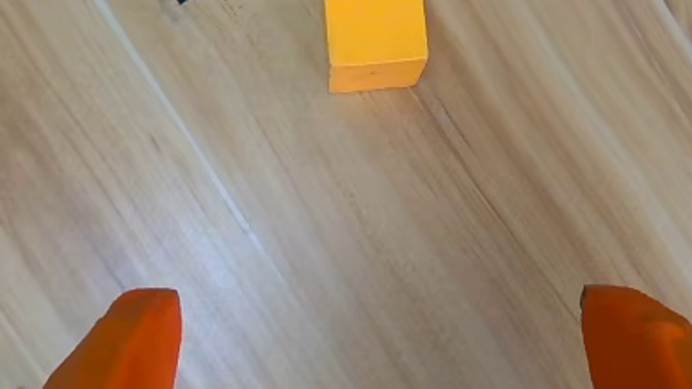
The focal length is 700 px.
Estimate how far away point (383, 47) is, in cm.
27.4
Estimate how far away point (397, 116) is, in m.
0.32
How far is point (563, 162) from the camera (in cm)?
31.9
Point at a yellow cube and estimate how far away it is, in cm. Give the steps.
Position in the image: (374, 4)
Edges: (327, 32), (424, 24)
Size in the image = sqrt((424 - 327)^2 + (32 - 24)^2) = 97 px
Real size: about 3.9 cm
Distance = focal length * real size / size in the image = 700 * 3.9 / 97 = 28.1 cm
